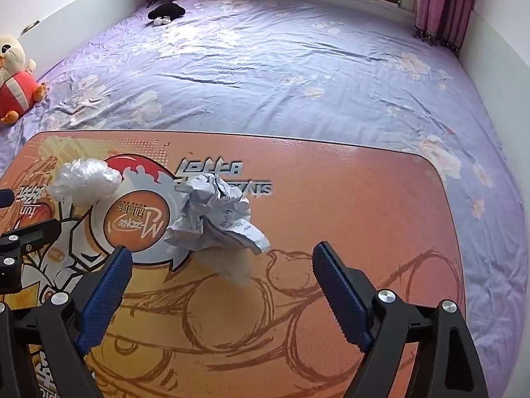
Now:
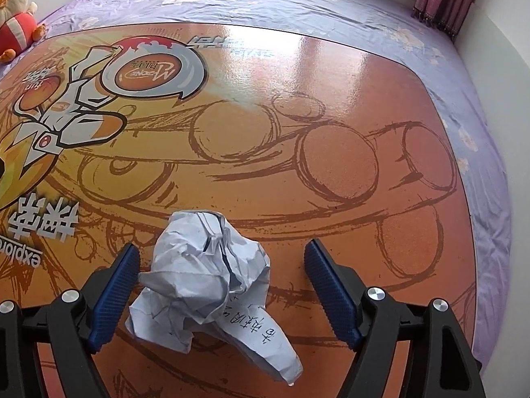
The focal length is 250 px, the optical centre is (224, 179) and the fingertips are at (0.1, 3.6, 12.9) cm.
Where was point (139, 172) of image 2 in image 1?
[141, 356]
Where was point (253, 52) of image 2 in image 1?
[248, 186]
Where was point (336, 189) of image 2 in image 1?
[323, 370]
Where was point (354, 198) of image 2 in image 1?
[339, 375]
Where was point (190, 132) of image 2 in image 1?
[183, 317]
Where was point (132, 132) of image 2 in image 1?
[128, 309]
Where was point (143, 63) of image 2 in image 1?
[130, 206]
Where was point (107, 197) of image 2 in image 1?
[117, 373]
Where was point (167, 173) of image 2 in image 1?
[166, 360]
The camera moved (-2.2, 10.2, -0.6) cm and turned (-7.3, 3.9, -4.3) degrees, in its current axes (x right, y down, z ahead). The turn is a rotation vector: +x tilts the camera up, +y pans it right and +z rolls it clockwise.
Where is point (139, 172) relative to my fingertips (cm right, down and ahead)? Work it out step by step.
In image 1: (141, 356)
Lens distortion: too large to triangulate
Estimated depth ≈ 14.8 cm
Right of the camera ≈ -5.3 cm
Down from the camera ≈ -0.4 cm
From the fingertips = (right, down, depth) − fingertips = (-5.3, -0.4, 14.8) − (0.1, 3.6, 12.9) = (-5.4, -4.0, 1.9) cm
Between the fingers? no
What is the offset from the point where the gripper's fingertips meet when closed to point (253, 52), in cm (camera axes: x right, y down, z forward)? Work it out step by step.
In image 1: (248, 186)
Lens distortion: too large to triangulate
Estimated depth ≈ 21.8 cm
Right of the camera ≈ 2.8 cm
Down from the camera ≈ -12.3 cm
From the fingertips = (right, down, depth) − fingertips = (2.8, -12.3, 21.8) − (0.1, 3.6, 12.9) = (2.7, -15.9, 8.9) cm
Between the fingers? no
